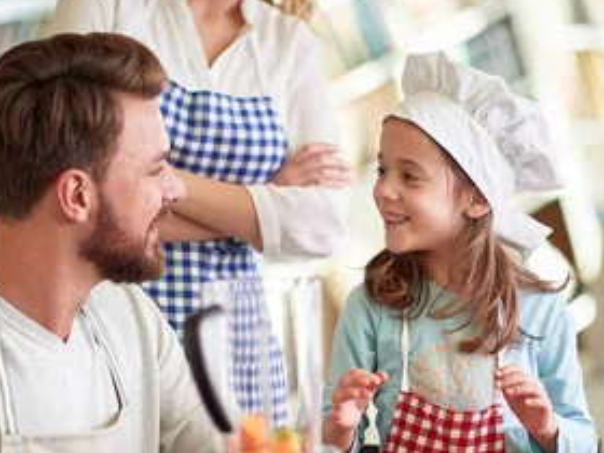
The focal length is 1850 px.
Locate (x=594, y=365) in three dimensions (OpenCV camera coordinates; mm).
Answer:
(874, 416, 5508)

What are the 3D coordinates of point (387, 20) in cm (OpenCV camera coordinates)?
(27, -64, 580)

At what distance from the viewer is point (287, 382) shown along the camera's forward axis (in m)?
1.60

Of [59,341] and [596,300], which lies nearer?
[59,341]

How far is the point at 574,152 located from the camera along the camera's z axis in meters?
6.31

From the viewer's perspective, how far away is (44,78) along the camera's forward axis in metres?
1.95

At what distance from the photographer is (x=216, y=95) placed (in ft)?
8.89

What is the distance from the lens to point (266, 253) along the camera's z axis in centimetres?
272

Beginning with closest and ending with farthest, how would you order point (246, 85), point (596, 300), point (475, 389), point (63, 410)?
point (63, 410) < point (475, 389) < point (246, 85) < point (596, 300)

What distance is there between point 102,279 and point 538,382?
511mm

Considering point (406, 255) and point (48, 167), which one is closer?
point (48, 167)

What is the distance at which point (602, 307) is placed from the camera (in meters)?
5.48

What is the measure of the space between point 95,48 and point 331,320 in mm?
3826

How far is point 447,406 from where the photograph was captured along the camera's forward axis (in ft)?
7.54

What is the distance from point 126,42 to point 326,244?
2.91ft

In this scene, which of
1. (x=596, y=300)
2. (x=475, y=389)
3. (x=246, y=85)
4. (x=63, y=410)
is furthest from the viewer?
(x=596, y=300)

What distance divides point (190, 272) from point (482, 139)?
0.56m

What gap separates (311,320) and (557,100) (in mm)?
4601

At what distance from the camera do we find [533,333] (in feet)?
7.63

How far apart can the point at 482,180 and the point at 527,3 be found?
3848 millimetres

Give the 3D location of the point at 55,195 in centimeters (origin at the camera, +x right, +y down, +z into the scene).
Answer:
(-26, -3, 196)

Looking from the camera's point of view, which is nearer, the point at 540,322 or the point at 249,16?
the point at 540,322

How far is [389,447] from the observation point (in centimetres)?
230
